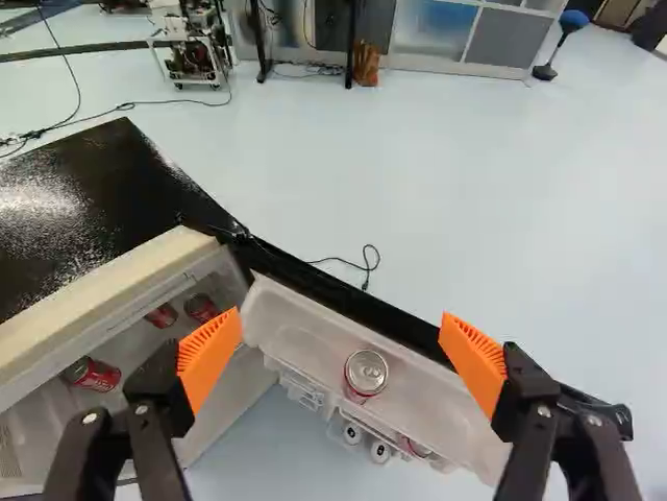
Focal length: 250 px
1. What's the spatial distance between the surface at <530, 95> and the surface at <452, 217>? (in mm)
Roughly 2561 millimeters.
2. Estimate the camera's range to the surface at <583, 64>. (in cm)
Roughly 348.5 centimeters.
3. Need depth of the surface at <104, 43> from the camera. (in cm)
Roughly 288.2 centimeters.
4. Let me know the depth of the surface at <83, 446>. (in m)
Roughly 0.085 meters.
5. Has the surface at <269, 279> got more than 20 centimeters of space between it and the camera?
Yes.
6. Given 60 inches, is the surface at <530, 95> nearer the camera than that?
No.
